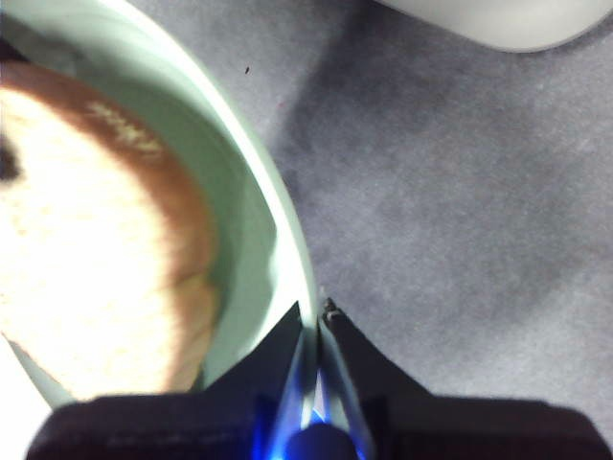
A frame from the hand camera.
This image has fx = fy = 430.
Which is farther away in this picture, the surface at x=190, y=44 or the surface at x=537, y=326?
surface at x=190, y=44

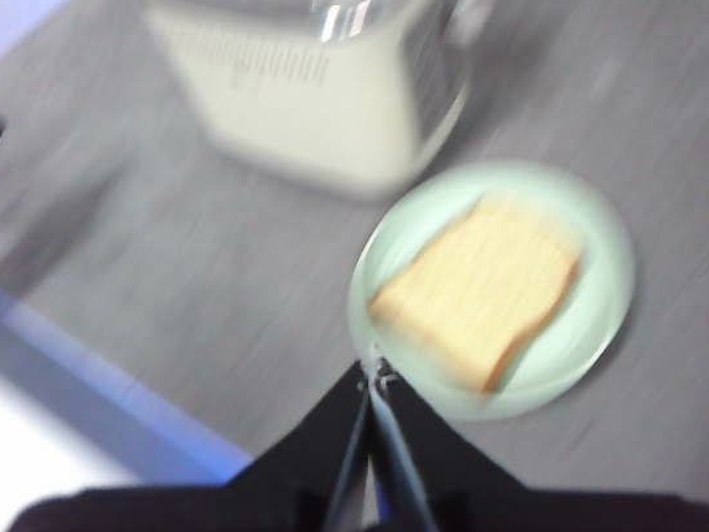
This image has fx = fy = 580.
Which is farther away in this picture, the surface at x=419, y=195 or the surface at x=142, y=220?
surface at x=142, y=220

